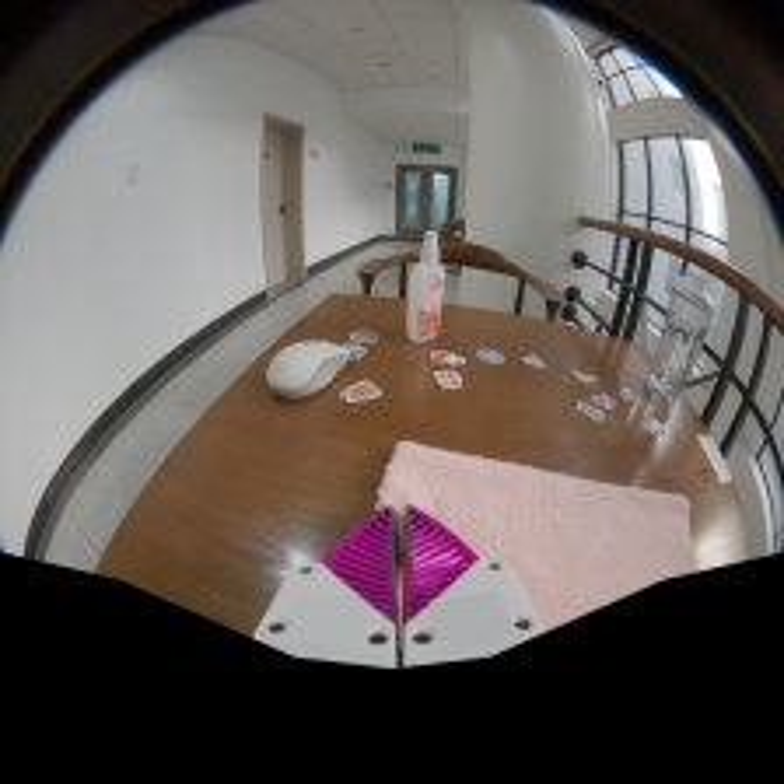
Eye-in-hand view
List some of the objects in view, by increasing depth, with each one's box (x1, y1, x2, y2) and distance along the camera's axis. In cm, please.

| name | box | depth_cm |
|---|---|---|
| pink cloth | [378, 441, 696, 626] | 16.2 |
| white computer mouse | [266, 340, 350, 399] | 30.1 |
| small colorful sticker | [592, 392, 616, 410] | 32.5 |
| small colorful sticker | [340, 382, 382, 402] | 32.6 |
| small colorful sticker | [434, 371, 462, 388] | 34.8 |
| clear plastic bottle | [406, 231, 444, 343] | 36.9 |
| small colorful sticker | [346, 343, 368, 360] | 39.9 |
| wooden chair | [357, 242, 564, 322] | 101.9 |

